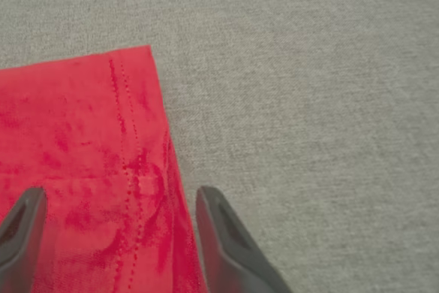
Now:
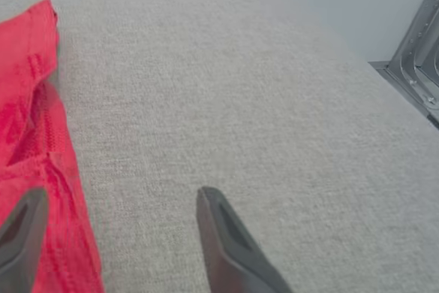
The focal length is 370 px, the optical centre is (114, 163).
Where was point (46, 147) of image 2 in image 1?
hidden
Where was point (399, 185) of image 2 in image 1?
out of view
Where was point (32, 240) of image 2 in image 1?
on the gripper
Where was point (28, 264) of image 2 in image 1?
on the gripper
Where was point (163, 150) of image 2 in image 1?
out of view
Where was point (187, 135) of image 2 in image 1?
out of view
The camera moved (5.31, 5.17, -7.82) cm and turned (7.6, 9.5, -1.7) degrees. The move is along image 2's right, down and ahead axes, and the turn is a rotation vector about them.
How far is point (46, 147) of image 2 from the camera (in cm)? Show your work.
Same point in image 1: hidden, so can't triangulate
Estimated depth ≈ 17.9 cm
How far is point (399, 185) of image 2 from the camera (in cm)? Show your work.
Same point in image 1: out of view, so can't triangulate
Estimated depth ≈ 18.4 cm
